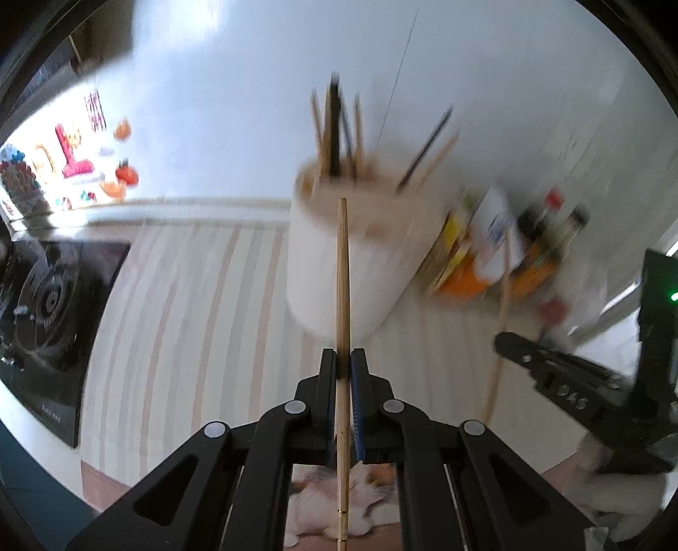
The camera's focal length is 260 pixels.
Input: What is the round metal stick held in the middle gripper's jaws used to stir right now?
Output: Nothing; it looks wooden, not metal.
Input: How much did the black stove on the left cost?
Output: Can't tell from the photo.
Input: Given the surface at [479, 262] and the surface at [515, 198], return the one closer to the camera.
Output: surface at [479, 262]
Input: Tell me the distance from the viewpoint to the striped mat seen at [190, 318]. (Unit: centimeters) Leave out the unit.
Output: 31.2
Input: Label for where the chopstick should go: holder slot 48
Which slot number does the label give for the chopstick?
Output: The label gives slot 48 for the chopstick.
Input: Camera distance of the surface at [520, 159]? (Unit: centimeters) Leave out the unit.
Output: 28.4
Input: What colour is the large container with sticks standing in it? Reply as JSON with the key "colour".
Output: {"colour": "white"}
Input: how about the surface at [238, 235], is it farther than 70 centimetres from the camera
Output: no
